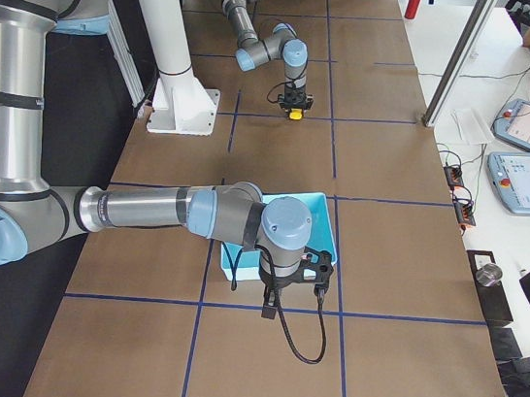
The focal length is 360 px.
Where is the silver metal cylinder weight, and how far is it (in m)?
(489, 274), 1.091 m
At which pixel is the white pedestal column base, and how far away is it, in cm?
(181, 103), 137.3 cm
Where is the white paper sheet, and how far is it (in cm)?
(472, 130), 156.4 cm
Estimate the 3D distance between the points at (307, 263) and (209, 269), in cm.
51.1
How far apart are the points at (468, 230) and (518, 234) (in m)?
0.177
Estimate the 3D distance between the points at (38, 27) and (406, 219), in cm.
108.1
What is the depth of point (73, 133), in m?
1.172
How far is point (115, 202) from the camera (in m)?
0.709
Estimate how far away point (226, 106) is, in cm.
151.2
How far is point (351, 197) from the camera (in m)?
1.237
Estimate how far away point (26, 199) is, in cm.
59.3
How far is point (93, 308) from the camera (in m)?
1.015
